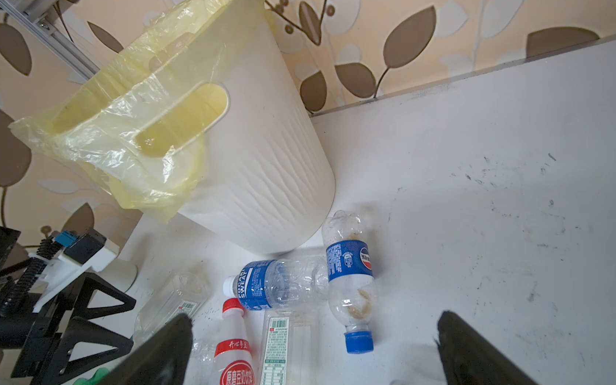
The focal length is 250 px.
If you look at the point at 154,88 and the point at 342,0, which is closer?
the point at 154,88

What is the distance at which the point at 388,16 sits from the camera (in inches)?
16.66

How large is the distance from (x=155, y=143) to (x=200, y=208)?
9.5 cm

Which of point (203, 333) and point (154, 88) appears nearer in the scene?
point (154, 88)

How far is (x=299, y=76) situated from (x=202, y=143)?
38.4 cm

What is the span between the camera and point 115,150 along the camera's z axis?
20.7cm

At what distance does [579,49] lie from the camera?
1.258 ft

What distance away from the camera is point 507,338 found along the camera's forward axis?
0.247 m

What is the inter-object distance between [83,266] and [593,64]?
751mm

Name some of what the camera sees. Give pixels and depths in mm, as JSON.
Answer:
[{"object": "loose yellow bag", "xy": [115, 124], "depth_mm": 196}, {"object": "blue-capped bottle", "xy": [350, 277], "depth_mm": 291}]

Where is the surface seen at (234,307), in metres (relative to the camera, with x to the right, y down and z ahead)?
(-0.111, 0.161, 0.376)

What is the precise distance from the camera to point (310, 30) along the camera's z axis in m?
0.469

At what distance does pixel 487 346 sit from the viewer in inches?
2.86

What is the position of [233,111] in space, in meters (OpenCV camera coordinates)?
(-0.070, -0.072, 0.234)

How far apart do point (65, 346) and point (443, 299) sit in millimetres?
435

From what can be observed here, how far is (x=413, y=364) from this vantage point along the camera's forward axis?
271 millimetres

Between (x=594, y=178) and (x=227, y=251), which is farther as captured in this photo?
(x=227, y=251)

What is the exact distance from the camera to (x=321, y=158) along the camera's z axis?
0.400 meters
